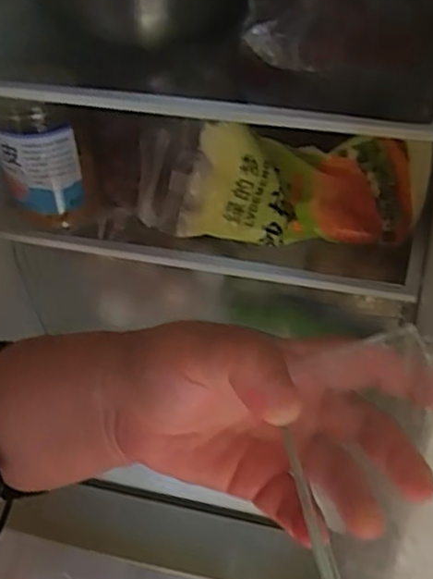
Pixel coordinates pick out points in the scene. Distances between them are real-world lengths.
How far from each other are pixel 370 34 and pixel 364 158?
0.362ft

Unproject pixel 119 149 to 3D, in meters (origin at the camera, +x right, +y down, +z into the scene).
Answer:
(-0.097, -0.139, 0.685)

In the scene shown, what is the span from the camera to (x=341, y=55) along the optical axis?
0.507 meters

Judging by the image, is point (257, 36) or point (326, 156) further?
point (326, 156)

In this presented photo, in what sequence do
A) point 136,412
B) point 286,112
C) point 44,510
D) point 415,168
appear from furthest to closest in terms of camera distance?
point 44,510 > point 415,168 > point 286,112 > point 136,412

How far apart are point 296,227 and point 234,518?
286 millimetres

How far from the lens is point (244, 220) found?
59.8 cm

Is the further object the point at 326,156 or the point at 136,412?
the point at 326,156

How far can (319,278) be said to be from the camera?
565 mm

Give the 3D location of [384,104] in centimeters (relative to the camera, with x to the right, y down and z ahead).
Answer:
(13.5, -14.6, 52.8)

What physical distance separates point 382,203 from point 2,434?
1.288 feet

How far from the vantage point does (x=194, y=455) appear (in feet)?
0.889

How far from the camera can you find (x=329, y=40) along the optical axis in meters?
0.519

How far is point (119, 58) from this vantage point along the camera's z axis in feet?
1.944

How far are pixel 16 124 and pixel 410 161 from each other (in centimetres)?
33.7

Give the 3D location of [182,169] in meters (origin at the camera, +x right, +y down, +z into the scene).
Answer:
(-0.029, -0.104, 0.592)

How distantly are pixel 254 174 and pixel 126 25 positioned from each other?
0.156m

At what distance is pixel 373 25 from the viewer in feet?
1.659

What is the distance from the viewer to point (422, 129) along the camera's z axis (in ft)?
1.481

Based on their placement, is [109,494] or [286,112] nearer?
[286,112]

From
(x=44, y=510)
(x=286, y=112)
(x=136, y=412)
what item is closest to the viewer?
(x=136, y=412)

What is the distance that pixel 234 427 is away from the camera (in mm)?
275
